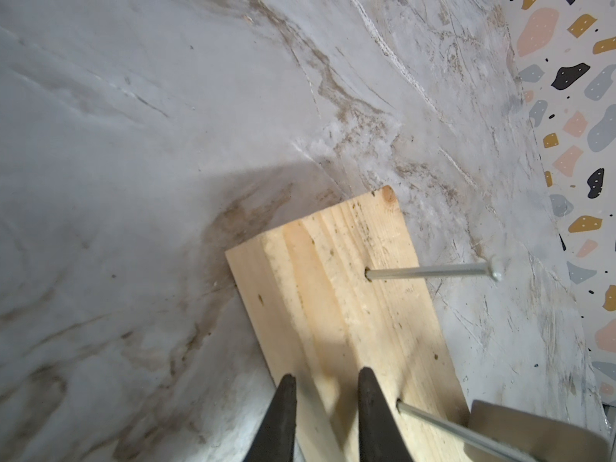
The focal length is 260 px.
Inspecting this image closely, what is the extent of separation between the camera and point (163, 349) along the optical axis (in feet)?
0.324

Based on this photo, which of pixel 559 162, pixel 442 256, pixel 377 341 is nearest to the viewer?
pixel 377 341

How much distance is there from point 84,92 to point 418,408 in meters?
0.178

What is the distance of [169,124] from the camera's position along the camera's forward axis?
115 millimetres

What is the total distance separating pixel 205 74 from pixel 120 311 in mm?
103

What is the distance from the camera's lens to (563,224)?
431mm

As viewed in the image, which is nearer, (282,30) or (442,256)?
(282,30)

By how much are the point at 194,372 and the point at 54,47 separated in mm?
123

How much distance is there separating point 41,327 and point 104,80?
8.6 centimetres

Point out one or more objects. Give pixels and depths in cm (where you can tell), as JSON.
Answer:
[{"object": "long silver nail", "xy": [448, 426]}, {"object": "block", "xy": [335, 303], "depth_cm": 9.7}]

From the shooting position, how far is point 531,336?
274 mm

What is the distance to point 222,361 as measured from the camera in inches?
4.27

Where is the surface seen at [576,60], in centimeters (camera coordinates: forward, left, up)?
(39.9, -41.7, 24.8)

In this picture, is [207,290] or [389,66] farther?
[389,66]

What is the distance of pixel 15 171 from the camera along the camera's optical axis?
0.088 m

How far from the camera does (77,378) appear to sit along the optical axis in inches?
3.36

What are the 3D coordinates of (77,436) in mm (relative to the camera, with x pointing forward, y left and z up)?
(83, 74, -61)

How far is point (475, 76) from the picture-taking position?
0.305m
